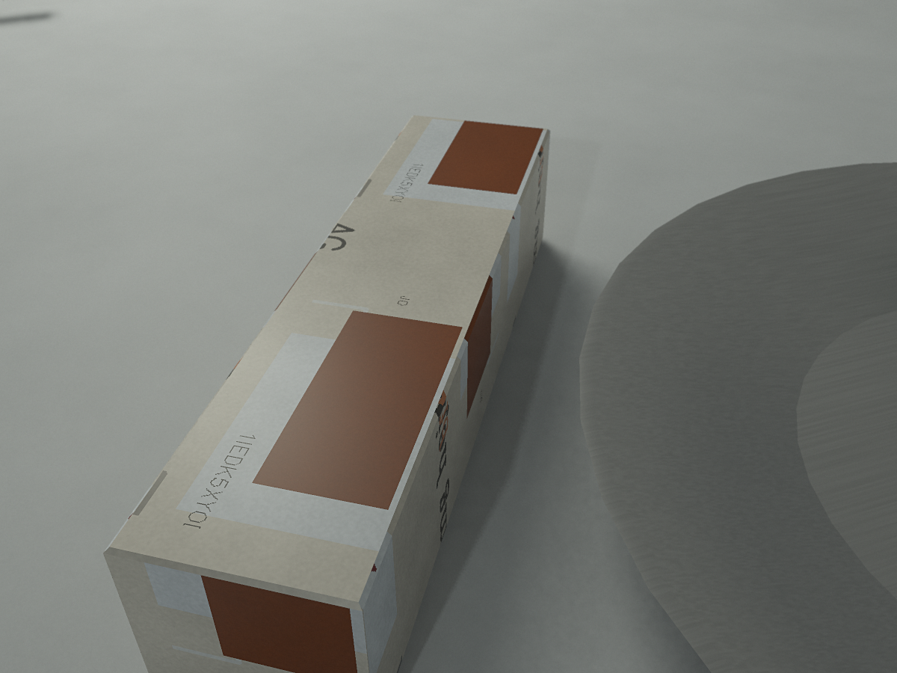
The camera is separated from the point at (354, 385) by 0.163 meters.
From the viewpoint of this photo, the point at (706, 157) is 0.320 meters away.
The point at (848, 531) sits deeper in the scene than the point at (397, 580), by 0.033 meters.
Seen from the camera, the point at (498, 333) lies at a depth of 0.215 meters.
The distance separating the point at (354, 385) and the point at (599, 278) is roughly 0.116 meters.
From the camera's viewpoint, the farther of the point at (599, 278) and the box at (344, 424) is the point at (599, 278).
Judging by eye, the point at (457, 383) is 0.170 meters from the camera.
